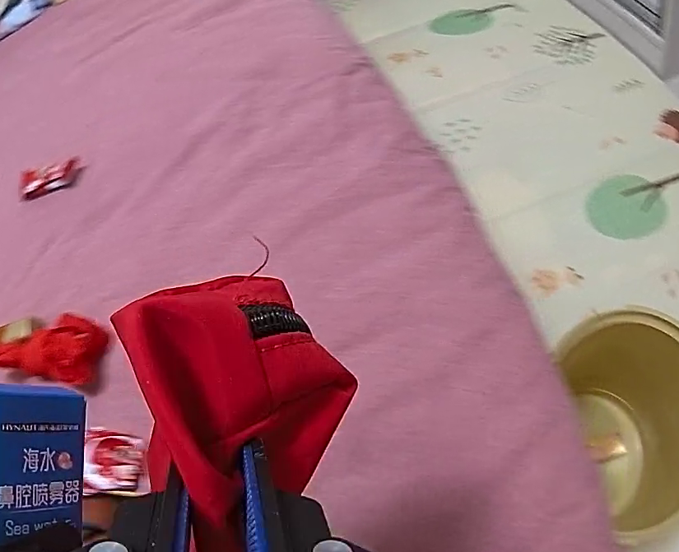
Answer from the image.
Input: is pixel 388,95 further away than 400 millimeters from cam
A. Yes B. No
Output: A
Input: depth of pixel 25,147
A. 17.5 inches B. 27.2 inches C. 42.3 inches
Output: B
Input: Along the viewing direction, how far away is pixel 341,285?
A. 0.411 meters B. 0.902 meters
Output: A
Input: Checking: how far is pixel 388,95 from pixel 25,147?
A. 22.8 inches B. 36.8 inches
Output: A
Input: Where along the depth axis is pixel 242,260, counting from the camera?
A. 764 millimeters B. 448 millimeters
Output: B
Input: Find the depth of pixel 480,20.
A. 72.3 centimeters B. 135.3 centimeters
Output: B
